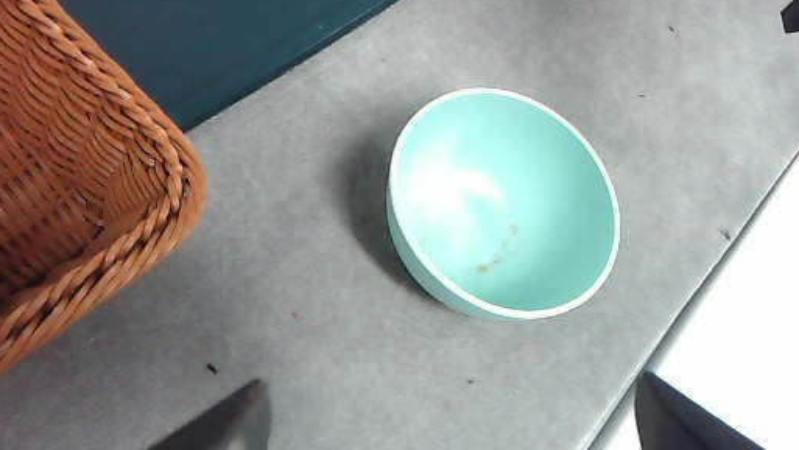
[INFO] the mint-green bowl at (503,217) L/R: Right.
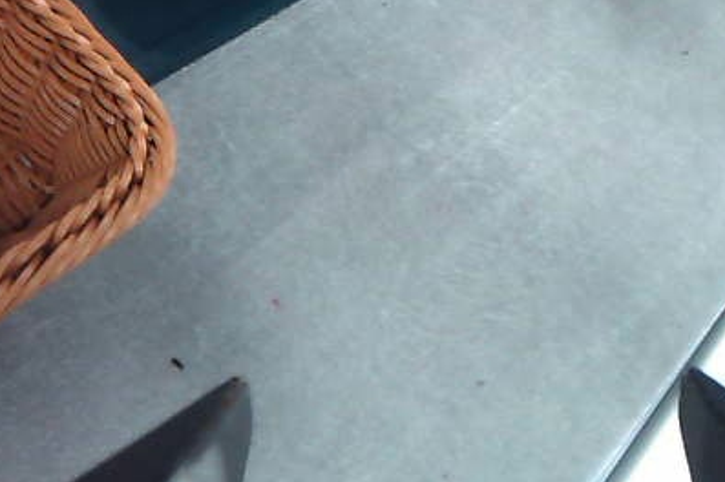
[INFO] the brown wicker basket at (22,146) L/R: Left.
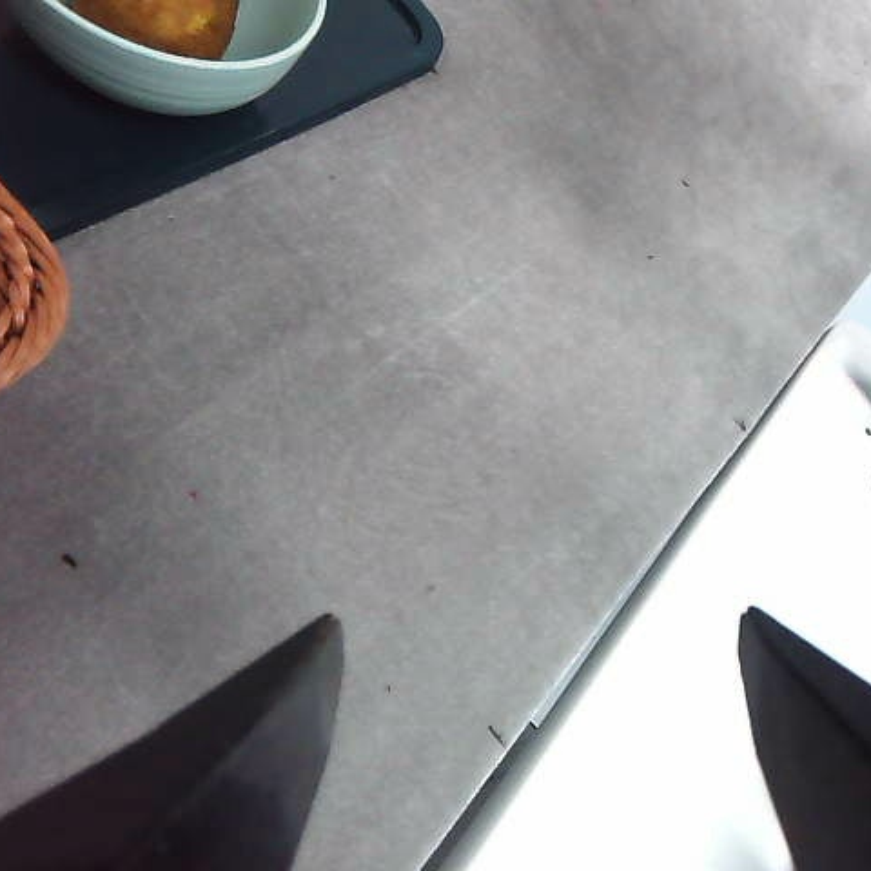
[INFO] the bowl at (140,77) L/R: Left.
